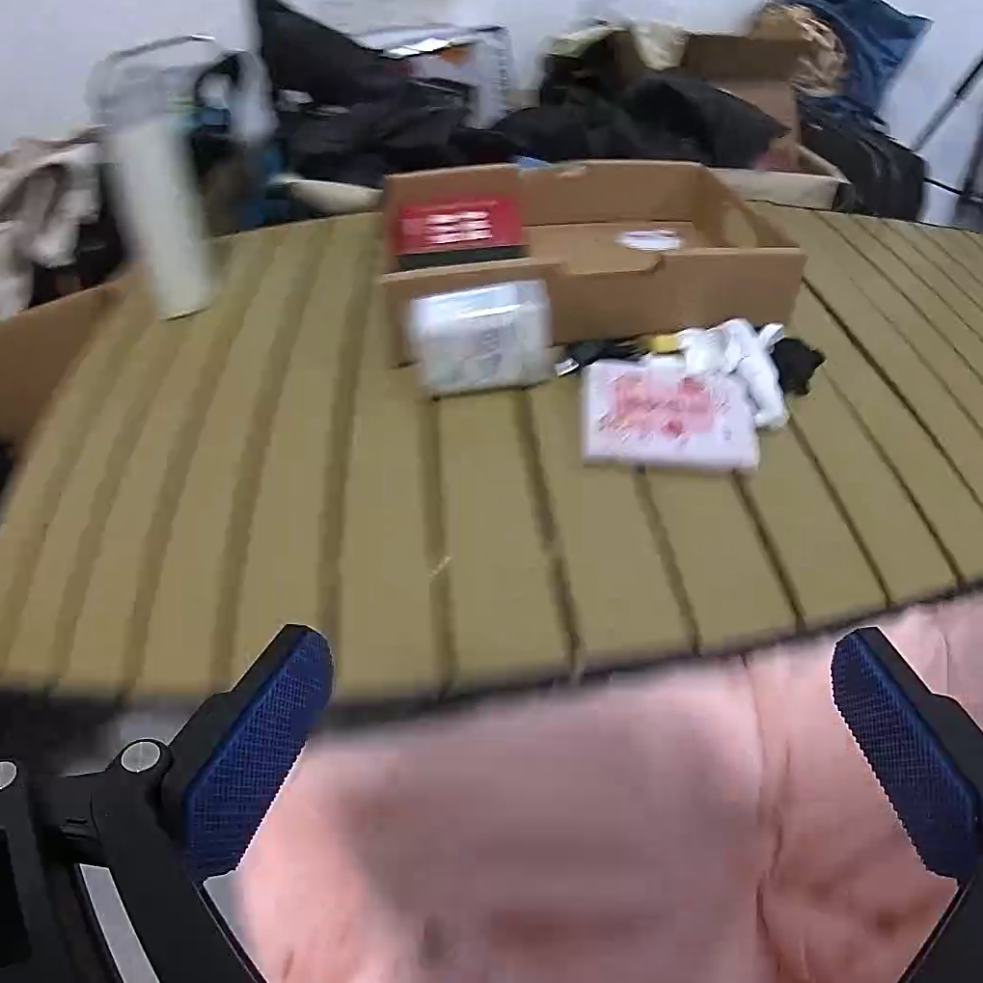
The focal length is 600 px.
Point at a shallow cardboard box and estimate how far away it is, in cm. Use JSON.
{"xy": [662, 269], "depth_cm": 39.3}
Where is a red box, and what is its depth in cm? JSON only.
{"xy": [455, 224], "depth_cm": 48.4}
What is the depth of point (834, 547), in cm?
31.5
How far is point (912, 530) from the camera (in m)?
0.326
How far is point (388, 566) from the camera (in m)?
0.291
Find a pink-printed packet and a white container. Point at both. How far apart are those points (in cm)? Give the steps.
Pink-printed packet: at (666, 414), depth: about 35.4 cm
White container: at (476, 331), depth: about 34.4 cm
Gap in the image plane: about 12.3 cm
Depth gap = 35.4 - 34.4 = 1.0 cm
Straight-line distance = sqrt(gap in the image plane^2 + depth gap^2) = sqrt(12.3^2 + 1.0^2) = 12.3 cm
